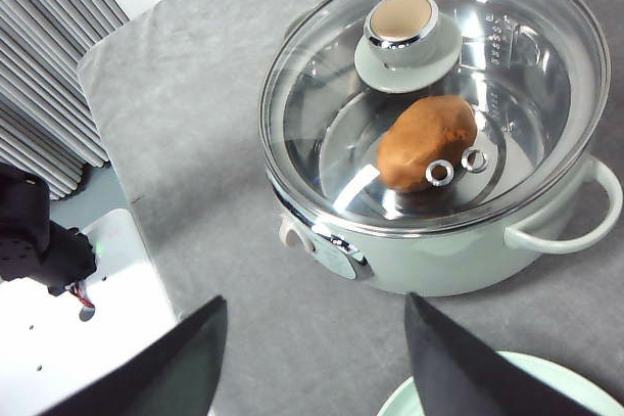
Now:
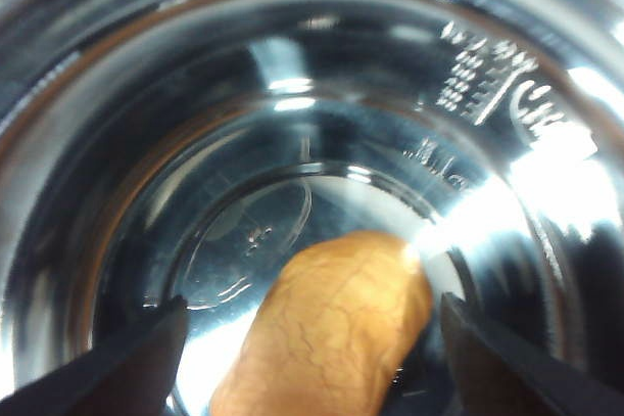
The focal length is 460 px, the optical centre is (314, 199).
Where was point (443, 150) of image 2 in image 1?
[491, 83]
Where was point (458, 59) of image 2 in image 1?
[491, 34]
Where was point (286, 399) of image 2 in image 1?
[411, 131]
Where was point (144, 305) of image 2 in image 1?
[347, 150]
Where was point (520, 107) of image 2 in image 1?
[515, 49]
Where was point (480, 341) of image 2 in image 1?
on the gripper
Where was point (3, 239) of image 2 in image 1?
[313, 94]
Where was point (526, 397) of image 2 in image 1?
on the gripper
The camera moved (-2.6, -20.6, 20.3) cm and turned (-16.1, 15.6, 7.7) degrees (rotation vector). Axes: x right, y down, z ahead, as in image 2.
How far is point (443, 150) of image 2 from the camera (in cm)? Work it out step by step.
Match in image 1: (491, 83)
Lens distortion: small
Corrected for the turn = (491, 83) rotated by (16.1, -15.6, -7.7) degrees = (344, -73)
Shift in y = -73 − 150 = -223 px
Pixels from centre = -73 − 199 = -272 px
Depth = (focal length × move down − pixels from centre × move ahead) / shift = (460 × (-20.6) − (-272) × 20.3) / (-223) = (-9476 − (-5521.6)) / (-223) = -3954.4 / (-223) = 17.7 cm
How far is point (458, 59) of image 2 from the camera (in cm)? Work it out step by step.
Match in image 1: (491, 34)
Lens distortion: small
Corrected for the turn = (491, 34) rotated by (16.1, -15.6, -7.7) degrees = (340, -134)
Shift in y = -134 − 59 = -193 px
Pixels from centre = -134 − 199 = -333 px
Depth = (focal length × move down − pixels from centre × move ahead) / shift = (460 × (-20.6) − (-333) × 20.3) / (-193) = (-9476 − (-6759.9)) / (-193) = -2716.1 / (-193) = 14.1 cm
